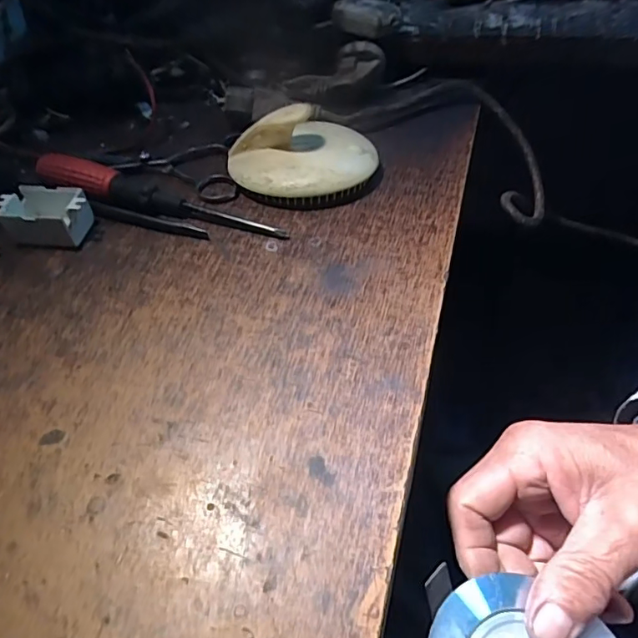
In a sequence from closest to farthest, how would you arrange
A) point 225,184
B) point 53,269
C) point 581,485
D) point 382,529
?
point 382,529 → point 581,485 → point 53,269 → point 225,184

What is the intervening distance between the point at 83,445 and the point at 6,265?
0.140 metres

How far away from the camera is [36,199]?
0.309 m

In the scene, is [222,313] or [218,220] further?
[218,220]

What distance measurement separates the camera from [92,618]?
17.1 cm

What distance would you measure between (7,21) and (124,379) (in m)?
0.390

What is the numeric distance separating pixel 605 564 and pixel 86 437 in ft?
0.723

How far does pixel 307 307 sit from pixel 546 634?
0.571 feet

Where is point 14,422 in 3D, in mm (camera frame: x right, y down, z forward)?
(-136, 47, 225)

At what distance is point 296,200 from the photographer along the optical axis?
1.002ft

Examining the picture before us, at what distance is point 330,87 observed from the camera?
0.377 m

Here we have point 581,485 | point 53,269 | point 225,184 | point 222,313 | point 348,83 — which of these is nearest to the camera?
point 581,485

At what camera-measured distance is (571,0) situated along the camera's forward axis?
387mm

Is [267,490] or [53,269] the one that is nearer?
[267,490]

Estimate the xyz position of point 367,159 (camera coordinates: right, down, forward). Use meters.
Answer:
(0.030, -0.098, 0.317)

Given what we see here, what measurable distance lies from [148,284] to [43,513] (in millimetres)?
125

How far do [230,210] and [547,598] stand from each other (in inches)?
10.27

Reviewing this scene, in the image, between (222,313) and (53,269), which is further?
(53,269)

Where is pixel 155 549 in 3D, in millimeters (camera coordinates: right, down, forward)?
(-61, 85, 184)

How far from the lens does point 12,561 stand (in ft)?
0.609

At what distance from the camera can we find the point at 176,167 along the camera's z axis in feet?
1.131

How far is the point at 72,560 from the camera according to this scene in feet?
0.604

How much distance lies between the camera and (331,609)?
0.169m
